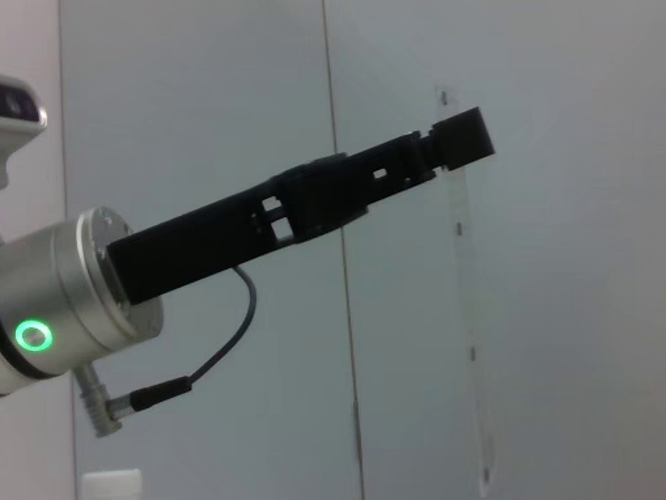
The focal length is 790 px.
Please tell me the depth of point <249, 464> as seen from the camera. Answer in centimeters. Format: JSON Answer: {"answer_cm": 74.5}
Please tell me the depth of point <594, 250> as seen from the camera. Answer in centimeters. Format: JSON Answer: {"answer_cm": 55.7}
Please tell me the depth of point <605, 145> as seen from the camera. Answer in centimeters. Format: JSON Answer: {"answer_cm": 56.0}
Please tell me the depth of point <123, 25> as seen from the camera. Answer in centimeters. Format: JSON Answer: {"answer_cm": 92.3}
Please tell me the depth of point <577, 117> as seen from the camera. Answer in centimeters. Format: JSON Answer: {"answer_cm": 57.5}
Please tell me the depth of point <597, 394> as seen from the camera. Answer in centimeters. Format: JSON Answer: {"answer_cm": 54.6}
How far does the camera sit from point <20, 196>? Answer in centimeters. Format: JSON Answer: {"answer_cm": 92.6}
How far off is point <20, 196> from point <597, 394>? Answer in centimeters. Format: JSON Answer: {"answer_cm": 68.1}
